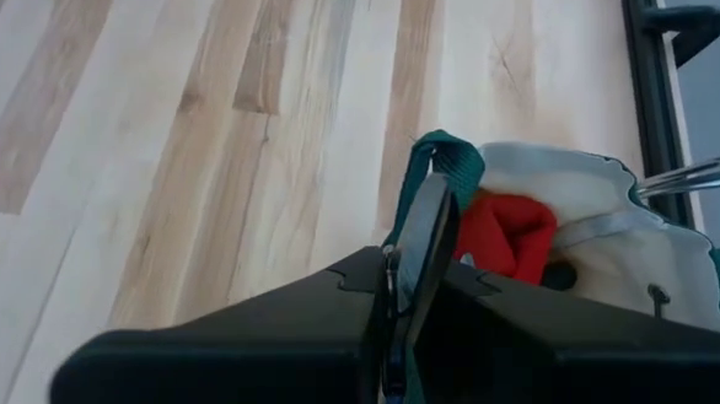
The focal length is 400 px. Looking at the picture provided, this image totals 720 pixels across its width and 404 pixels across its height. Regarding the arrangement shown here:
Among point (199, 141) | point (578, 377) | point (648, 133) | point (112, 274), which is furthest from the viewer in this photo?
point (648, 133)

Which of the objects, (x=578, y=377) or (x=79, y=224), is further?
(x=79, y=224)

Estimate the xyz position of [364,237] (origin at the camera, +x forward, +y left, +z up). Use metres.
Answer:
(0.306, -0.003, -0.027)

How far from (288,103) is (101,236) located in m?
0.18

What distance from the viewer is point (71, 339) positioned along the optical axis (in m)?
0.27

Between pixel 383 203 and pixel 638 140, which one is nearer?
pixel 383 203

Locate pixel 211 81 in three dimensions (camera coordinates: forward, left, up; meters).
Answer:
(0.340, 0.127, 0.104)

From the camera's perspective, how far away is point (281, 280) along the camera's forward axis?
0.952 ft

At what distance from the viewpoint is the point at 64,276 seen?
279 mm

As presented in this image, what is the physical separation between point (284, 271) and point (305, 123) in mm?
124

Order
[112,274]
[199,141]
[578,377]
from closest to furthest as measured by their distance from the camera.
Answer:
[578,377] < [112,274] < [199,141]

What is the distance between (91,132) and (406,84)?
0.868 feet

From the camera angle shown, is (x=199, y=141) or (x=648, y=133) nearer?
(x=199, y=141)

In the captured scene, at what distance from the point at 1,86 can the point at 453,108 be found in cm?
38.0

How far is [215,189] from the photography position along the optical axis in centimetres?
30.9

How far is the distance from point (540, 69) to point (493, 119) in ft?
0.25

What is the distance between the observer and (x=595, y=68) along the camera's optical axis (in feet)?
1.23

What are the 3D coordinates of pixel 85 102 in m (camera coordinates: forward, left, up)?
(0.324, 0.228, 0.082)

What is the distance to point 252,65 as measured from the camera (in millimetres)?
348

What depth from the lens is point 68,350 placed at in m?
0.26

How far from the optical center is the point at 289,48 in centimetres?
35.7

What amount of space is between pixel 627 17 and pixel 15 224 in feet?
1.85

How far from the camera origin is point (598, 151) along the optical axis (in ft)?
1.14
